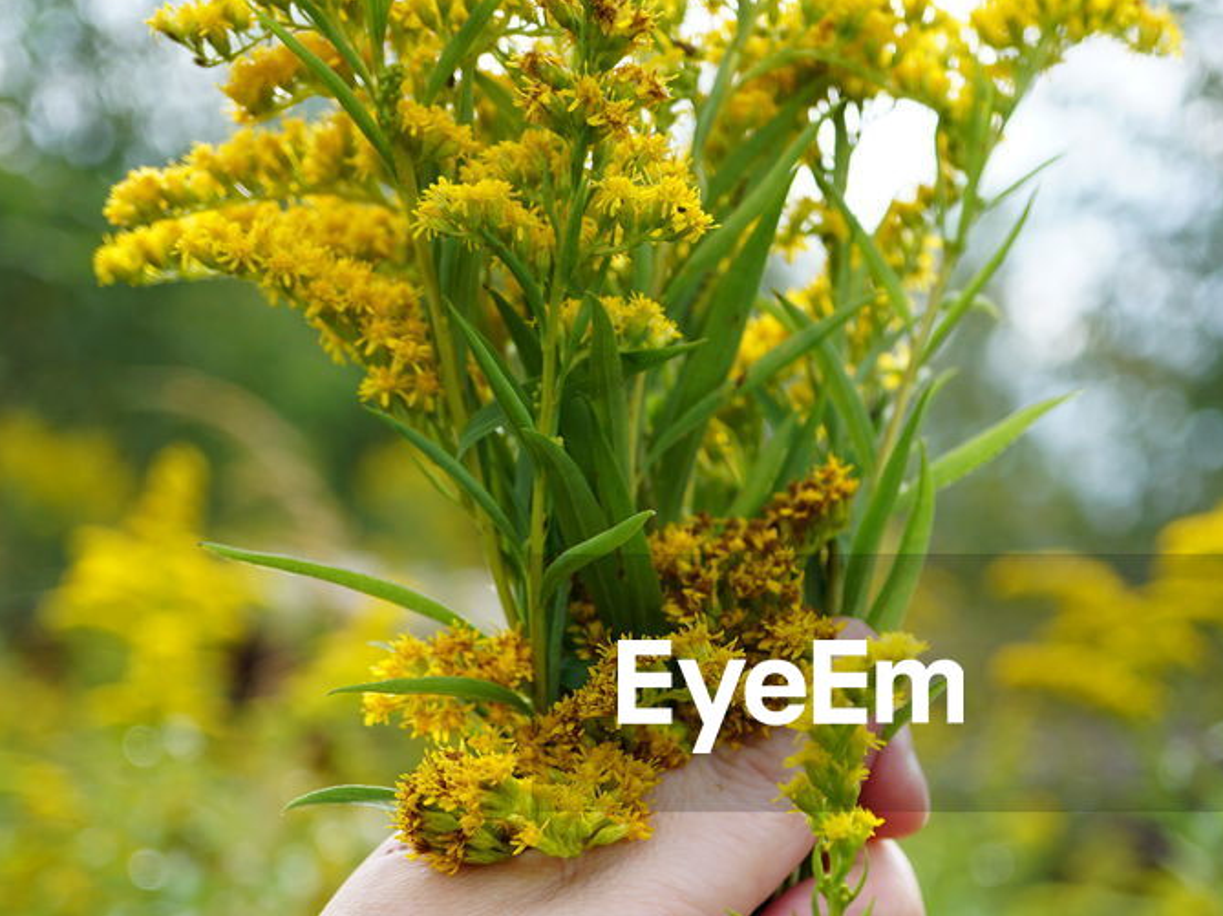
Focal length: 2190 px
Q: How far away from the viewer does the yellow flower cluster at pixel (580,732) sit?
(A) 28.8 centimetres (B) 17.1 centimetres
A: A
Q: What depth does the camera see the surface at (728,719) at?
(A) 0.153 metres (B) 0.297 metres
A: B
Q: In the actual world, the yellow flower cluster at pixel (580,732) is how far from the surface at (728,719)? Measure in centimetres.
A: 2.1 centimetres
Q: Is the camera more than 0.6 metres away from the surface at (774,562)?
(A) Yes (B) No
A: B
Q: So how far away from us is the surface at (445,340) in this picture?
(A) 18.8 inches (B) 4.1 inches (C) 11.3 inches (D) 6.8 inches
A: C
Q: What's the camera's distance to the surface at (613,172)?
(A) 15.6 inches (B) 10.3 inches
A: B
